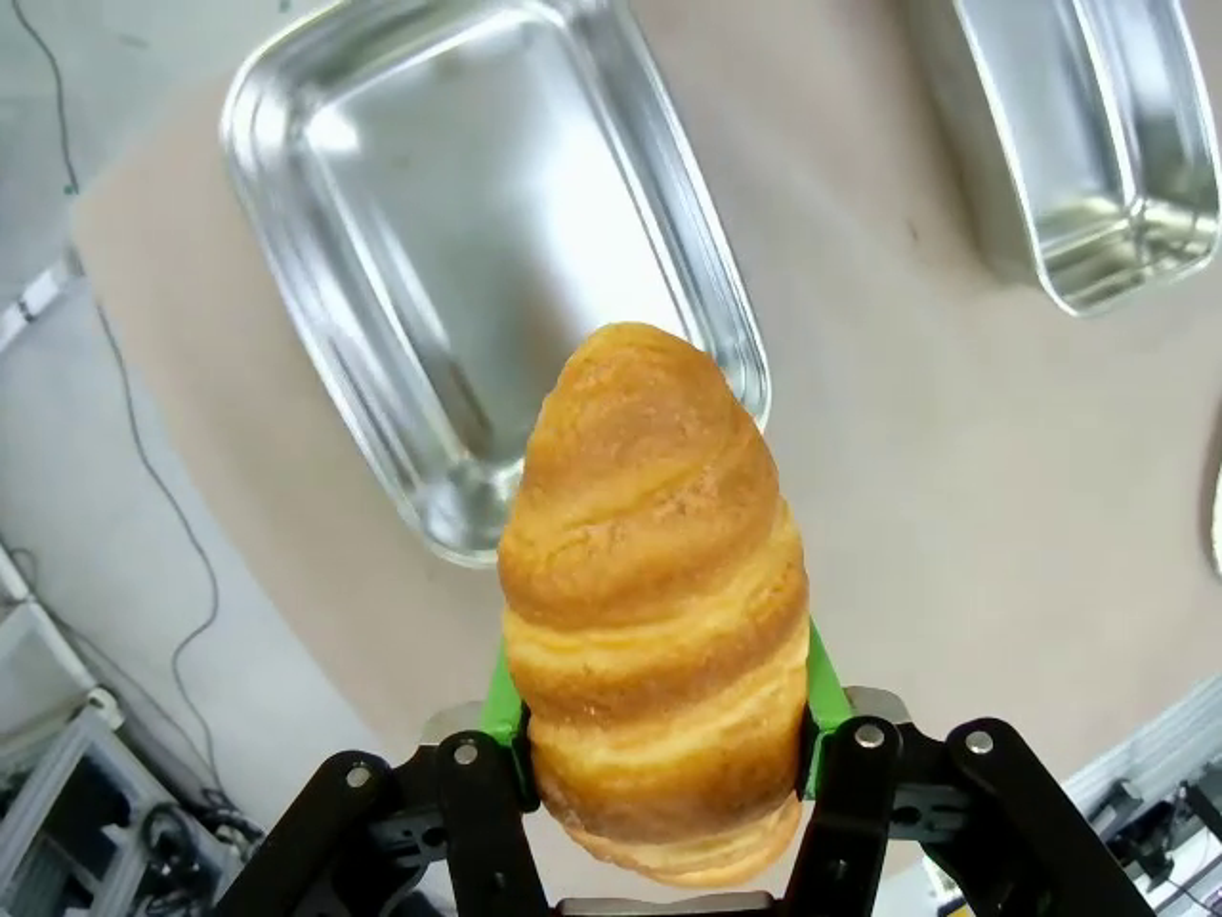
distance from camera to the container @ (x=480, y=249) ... 24.3 centimeters
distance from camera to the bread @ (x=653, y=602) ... 10.1 centimeters
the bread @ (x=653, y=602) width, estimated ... 5.1 centimeters
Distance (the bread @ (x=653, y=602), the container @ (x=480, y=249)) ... 18.2 centimeters
